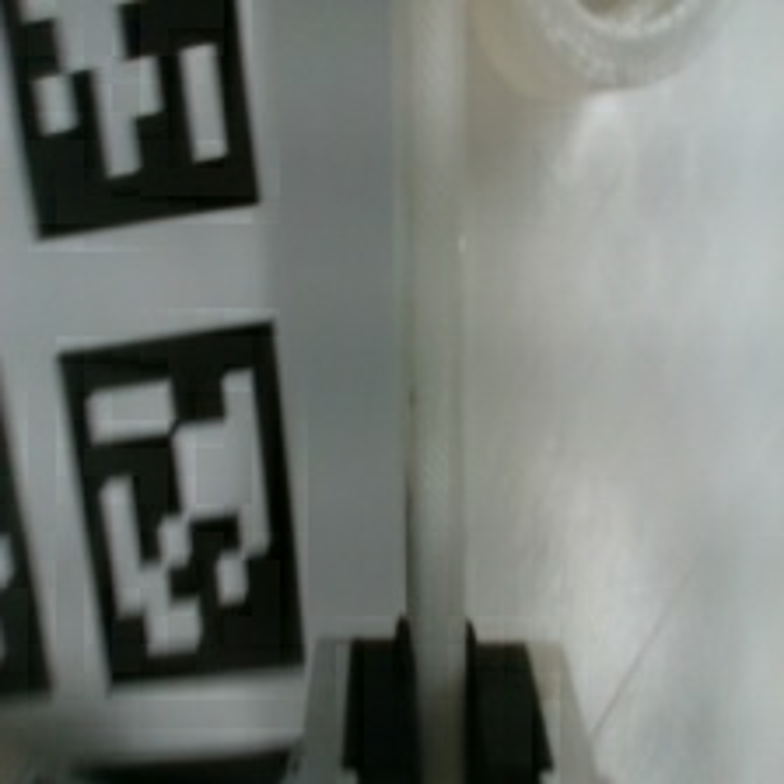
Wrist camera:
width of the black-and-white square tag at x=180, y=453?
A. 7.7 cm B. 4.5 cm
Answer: B.
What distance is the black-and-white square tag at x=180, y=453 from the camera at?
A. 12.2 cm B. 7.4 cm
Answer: A.
